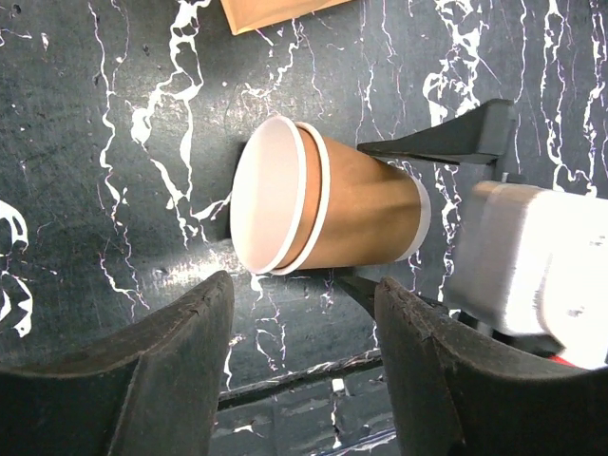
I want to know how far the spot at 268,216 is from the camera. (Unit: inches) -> 8.9in
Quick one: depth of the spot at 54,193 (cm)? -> 23.4cm
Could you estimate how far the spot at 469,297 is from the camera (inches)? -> 4.8in
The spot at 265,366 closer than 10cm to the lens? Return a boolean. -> False
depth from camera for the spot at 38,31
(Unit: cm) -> 22.2cm
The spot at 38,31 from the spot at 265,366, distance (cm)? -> 24.9cm
